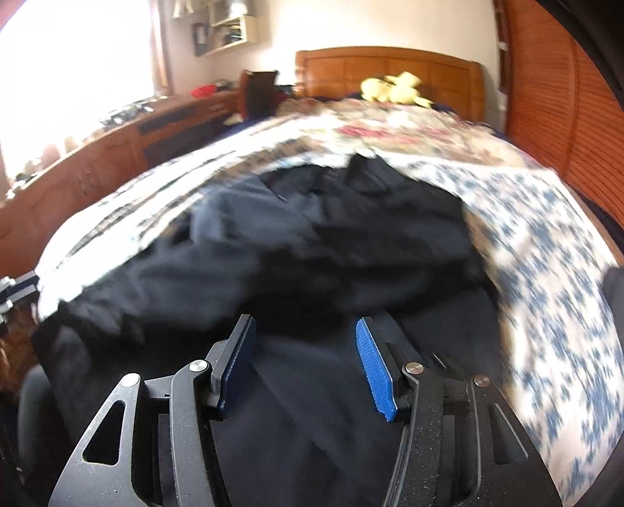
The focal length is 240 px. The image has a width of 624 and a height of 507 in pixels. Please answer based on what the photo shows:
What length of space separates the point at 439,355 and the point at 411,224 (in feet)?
0.638

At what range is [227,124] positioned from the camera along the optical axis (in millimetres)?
1496

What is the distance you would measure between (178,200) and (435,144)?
0.821m

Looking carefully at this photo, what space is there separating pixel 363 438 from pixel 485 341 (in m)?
0.137

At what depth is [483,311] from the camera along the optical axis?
0.591 feet

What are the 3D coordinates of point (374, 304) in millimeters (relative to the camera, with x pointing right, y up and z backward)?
(59, -39, -199)

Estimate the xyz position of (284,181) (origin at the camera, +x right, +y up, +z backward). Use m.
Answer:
(-0.041, 0.152, -0.454)

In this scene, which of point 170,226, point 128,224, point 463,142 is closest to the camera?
point 170,226

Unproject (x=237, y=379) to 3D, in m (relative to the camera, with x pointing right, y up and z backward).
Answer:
(-0.025, -0.044, -0.078)

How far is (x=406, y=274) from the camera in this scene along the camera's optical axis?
20.7 cm

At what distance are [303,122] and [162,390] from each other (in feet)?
4.119

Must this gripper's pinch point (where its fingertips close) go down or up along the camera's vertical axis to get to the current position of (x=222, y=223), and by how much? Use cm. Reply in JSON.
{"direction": "up", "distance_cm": 8.4}

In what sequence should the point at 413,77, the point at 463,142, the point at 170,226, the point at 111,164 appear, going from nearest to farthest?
the point at 170,226
the point at 463,142
the point at 111,164
the point at 413,77

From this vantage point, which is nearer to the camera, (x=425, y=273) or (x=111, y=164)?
(x=425, y=273)

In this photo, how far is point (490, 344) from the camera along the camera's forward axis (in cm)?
15.7

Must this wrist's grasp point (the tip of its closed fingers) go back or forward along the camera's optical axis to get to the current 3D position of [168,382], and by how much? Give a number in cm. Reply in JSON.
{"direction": "back", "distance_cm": 6.2}

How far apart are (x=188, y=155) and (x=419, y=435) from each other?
1008 mm

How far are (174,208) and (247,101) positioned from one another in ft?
3.502

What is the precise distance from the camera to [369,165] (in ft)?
1.494

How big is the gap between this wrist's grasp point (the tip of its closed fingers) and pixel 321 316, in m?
0.072

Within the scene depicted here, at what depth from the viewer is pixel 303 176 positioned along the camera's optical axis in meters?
0.453

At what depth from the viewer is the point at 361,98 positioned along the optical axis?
1318 mm

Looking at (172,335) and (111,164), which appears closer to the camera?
(172,335)

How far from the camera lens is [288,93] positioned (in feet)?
5.128

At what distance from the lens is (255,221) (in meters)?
0.331

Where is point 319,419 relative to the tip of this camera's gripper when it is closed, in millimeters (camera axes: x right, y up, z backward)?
(8, -68, -1)

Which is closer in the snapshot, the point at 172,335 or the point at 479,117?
the point at 172,335
